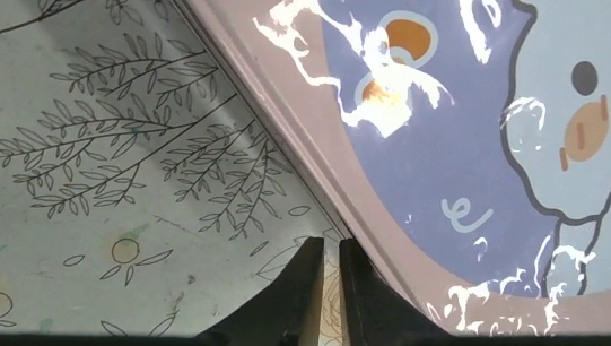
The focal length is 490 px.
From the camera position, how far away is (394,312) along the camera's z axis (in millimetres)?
86

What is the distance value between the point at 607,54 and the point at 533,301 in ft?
0.233

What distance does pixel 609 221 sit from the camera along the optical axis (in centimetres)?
13.6

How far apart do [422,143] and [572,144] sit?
0.045m

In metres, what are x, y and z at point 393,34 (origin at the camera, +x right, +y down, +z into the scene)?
(0.020, -0.031, 0.107)

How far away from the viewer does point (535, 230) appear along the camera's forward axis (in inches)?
5.13

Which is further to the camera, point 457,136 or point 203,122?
point 203,122

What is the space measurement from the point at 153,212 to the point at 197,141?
0.026 metres

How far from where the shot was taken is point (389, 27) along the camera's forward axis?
10.7cm

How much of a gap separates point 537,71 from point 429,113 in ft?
0.102

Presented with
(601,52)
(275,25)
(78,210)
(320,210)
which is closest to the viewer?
(275,25)

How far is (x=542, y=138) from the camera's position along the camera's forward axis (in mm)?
124

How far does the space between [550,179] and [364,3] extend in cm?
7.0

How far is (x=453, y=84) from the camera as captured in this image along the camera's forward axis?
114 millimetres

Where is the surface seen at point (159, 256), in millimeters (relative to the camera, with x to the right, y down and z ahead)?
(-46, 27, 158)

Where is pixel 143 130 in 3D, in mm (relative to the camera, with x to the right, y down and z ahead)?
(-47, -12, 147)

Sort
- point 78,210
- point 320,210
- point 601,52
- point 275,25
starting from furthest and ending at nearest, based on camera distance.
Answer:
1. point 320,210
2. point 78,210
3. point 601,52
4. point 275,25

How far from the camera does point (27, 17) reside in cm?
13.1

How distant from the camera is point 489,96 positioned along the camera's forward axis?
0.117 m

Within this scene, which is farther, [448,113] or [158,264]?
[158,264]

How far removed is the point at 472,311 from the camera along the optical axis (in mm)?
131

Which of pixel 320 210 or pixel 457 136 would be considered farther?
pixel 320 210

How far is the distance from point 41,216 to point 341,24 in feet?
0.339
